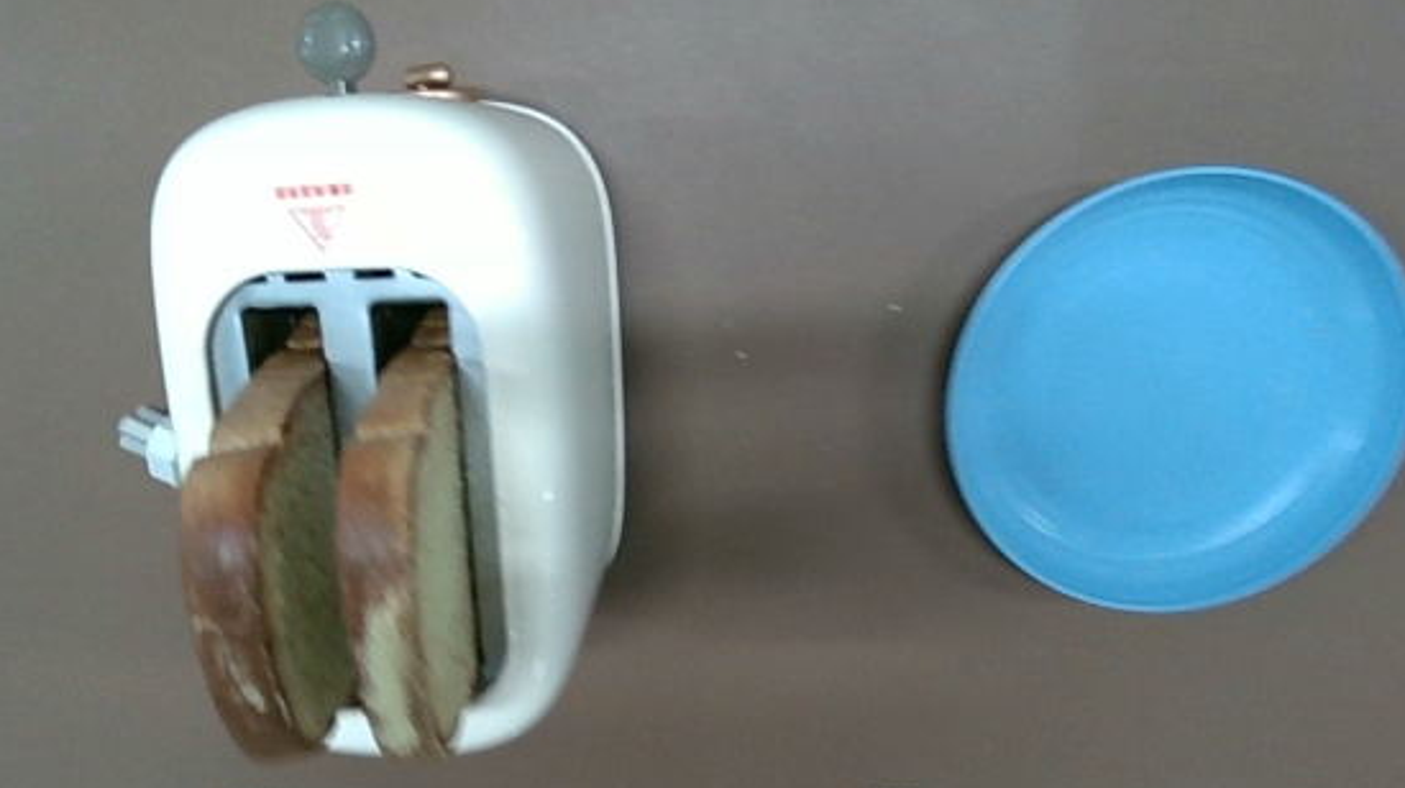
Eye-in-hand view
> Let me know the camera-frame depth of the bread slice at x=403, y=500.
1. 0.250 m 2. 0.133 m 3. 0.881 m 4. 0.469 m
1
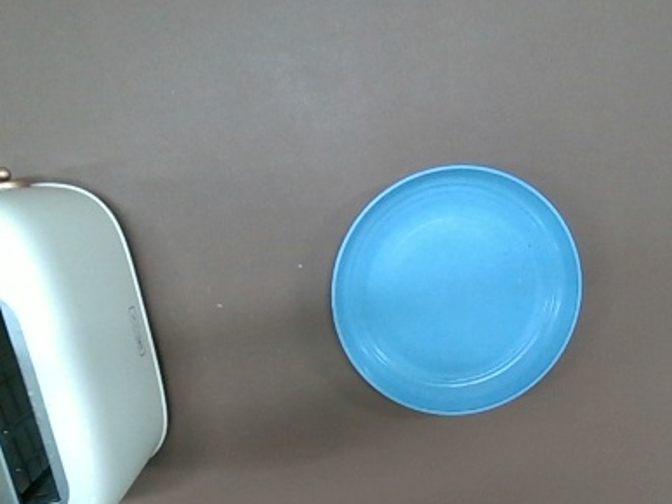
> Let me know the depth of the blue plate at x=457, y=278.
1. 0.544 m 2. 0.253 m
1
